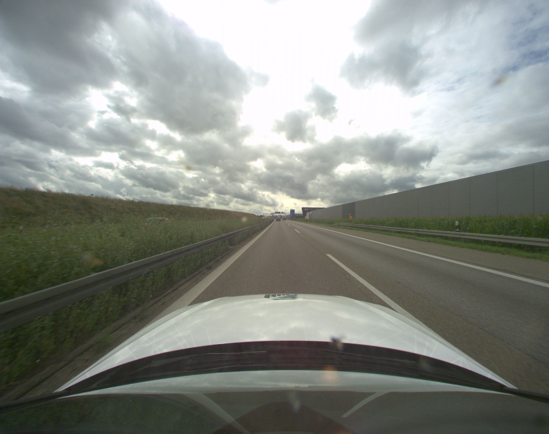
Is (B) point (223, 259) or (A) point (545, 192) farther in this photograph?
(A) point (545, 192)

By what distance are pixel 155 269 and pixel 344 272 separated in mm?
4595

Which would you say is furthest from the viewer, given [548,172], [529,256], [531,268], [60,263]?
[548,172]

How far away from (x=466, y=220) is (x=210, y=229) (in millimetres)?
16757

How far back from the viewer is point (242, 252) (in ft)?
29.5

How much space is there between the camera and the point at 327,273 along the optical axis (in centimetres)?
545

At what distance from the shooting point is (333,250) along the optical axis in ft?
30.9

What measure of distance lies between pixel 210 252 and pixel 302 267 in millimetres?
3372

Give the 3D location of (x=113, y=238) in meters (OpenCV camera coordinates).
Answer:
(-2.90, 0.39, 3.60)

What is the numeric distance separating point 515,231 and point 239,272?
1520cm

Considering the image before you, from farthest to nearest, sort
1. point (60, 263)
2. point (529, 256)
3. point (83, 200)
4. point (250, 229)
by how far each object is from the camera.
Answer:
point (83, 200), point (250, 229), point (529, 256), point (60, 263)

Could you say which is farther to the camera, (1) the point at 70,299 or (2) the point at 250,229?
(2) the point at 250,229

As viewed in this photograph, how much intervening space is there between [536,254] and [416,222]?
38.3 ft

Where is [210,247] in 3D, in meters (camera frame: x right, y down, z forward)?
(-2.45, 1.13, 7.40)

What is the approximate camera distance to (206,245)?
7.29 metres

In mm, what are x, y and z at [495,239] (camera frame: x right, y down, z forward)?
(10891, 1153, 10294)

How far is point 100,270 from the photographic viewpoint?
124 inches

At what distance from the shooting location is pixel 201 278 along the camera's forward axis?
5.25m

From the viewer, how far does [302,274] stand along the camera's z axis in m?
5.54

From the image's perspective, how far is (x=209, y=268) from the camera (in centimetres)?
623

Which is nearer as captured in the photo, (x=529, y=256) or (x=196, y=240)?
(x=196, y=240)

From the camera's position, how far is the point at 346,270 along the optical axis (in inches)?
226

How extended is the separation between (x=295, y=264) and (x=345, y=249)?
3911mm
